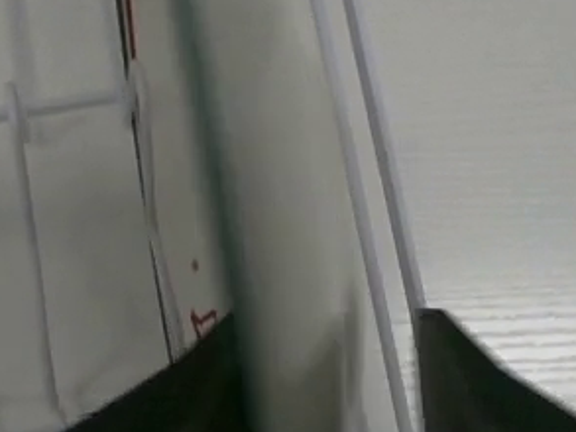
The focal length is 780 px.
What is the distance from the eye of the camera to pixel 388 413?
0.255 m

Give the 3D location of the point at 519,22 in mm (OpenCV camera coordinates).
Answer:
(82, -69, 269)

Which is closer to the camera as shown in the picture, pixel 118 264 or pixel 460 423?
pixel 460 423

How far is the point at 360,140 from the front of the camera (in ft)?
0.870

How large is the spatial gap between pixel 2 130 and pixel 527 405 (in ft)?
0.740

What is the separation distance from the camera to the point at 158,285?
0.860 feet

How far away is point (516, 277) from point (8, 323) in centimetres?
17.1

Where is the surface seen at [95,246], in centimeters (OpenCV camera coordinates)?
(-6.4, 1.0, 26.6)

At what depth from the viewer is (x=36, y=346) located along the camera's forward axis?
0.864ft

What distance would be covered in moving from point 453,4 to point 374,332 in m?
0.119

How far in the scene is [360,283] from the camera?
0.258 meters

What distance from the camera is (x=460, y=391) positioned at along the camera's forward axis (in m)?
0.098

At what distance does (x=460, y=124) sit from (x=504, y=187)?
0.026 m

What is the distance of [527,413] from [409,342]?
170 millimetres

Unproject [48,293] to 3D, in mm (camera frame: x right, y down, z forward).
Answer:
(-80, 26, 265)

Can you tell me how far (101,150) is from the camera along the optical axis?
0.269m

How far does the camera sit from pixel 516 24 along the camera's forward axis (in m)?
0.269

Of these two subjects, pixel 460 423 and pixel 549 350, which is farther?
pixel 549 350

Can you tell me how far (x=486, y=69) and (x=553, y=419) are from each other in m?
0.198

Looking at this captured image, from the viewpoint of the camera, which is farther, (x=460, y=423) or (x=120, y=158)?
(x=120, y=158)

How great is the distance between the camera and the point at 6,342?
0.264 meters
